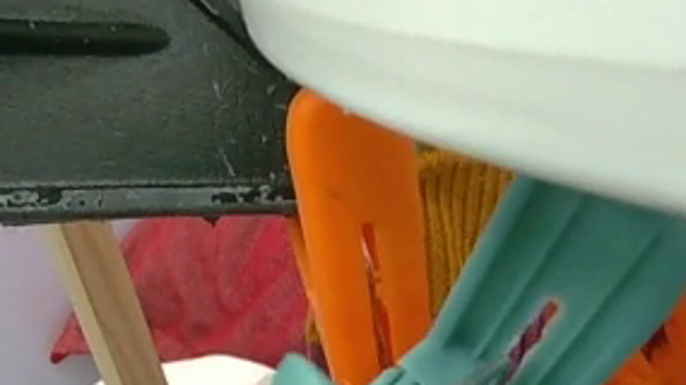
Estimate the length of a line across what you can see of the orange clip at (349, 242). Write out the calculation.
Physical size ≈ 1.6 cm
Edge pixels: (295, 246), (425, 237)
Apparent size = √((425 − 295)² + (246 − 237)²) = 130 px
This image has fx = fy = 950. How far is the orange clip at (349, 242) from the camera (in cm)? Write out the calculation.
Distance = focal length × physical size / apparent size = 950 × 1.6 / 130 = 11.7 cm
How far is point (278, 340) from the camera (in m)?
0.61
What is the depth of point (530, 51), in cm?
6.1
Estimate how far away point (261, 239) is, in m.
0.66
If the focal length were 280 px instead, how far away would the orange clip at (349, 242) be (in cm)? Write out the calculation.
Distance = focal length × physical size / apparent size = 280 × 1.6 / 130 = 3.4 cm
